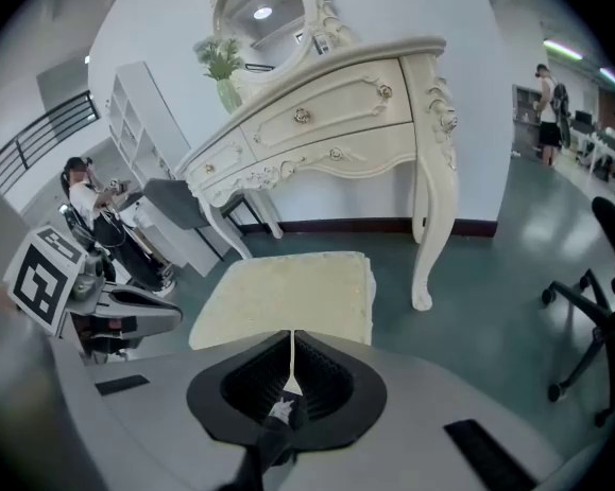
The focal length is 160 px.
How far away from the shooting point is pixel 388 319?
1.862ft

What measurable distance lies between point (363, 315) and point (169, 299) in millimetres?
1661

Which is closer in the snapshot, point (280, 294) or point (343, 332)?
point (343, 332)

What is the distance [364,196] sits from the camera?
0.826 meters

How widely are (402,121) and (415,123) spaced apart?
28 mm

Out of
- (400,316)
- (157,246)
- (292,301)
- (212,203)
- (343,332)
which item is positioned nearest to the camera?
(343,332)

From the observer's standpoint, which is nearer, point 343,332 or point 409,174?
point 343,332

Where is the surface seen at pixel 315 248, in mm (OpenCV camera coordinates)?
(54, 20, 1018)

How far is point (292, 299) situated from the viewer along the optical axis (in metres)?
0.273

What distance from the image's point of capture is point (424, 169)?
0.907ft

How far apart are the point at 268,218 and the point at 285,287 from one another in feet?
2.916

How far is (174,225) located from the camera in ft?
3.112

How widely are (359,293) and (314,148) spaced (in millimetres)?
316

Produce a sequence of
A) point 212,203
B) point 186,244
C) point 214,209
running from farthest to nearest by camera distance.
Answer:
1. point 186,244
2. point 214,209
3. point 212,203

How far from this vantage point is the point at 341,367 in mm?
62

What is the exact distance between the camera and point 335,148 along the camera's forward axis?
0.309m

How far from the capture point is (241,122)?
0.357 metres

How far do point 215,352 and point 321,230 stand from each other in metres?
1.063

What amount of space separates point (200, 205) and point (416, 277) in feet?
3.363

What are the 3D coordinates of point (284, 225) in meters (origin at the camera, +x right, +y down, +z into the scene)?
(-0.178, -0.155, 1.214)

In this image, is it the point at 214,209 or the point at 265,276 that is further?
the point at 214,209

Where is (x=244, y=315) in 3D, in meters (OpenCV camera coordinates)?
(-0.118, 0.133, 0.275)

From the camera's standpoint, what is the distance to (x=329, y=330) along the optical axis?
0.215 meters
